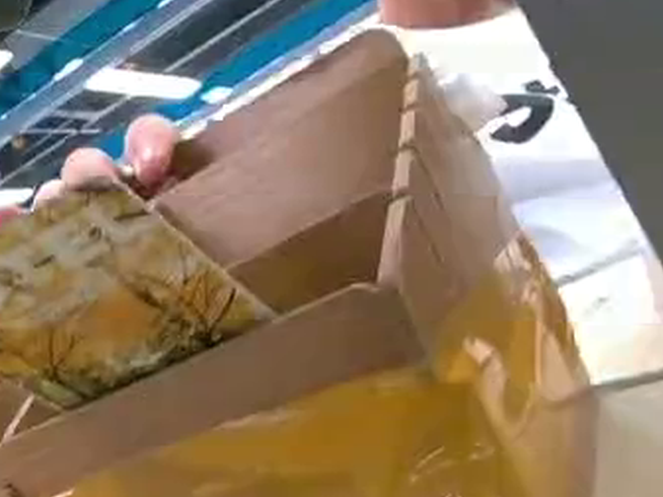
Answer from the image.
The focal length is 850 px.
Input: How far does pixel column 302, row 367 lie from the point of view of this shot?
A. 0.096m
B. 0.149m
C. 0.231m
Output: B.
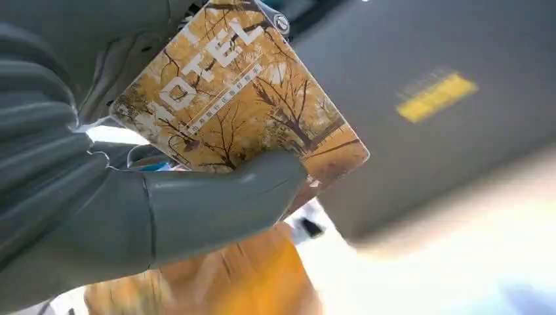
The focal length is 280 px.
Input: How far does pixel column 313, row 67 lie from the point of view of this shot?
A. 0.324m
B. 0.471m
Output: A.
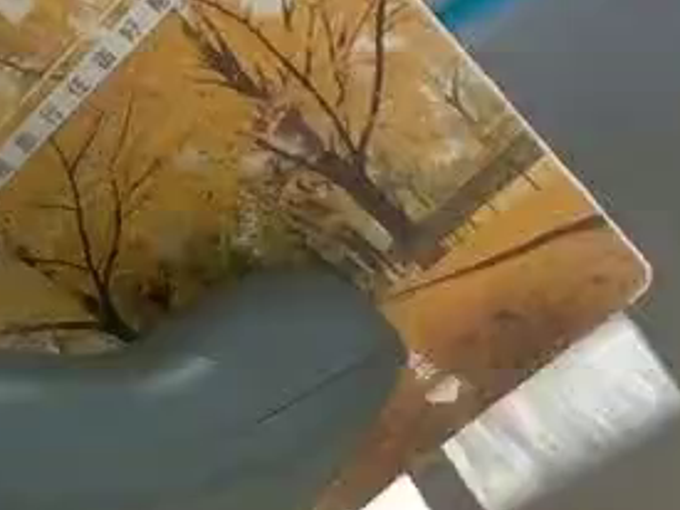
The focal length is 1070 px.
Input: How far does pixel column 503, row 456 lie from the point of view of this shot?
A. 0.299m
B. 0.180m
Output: A.
